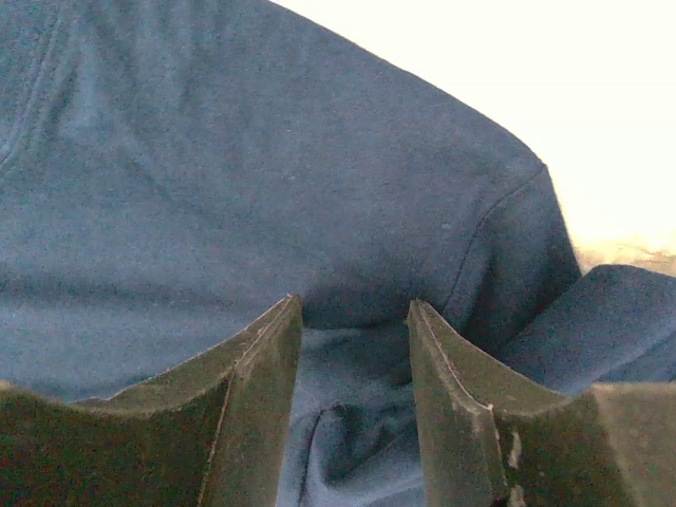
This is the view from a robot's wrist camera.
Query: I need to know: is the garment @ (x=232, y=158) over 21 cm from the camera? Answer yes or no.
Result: No
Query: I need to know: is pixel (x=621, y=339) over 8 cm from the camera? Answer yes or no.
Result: Yes
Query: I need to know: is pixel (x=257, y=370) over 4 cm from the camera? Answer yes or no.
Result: Yes
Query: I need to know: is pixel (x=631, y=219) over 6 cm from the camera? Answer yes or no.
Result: Yes
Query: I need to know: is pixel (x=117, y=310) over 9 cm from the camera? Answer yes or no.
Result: Yes
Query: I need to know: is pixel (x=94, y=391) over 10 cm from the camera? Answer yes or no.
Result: Yes
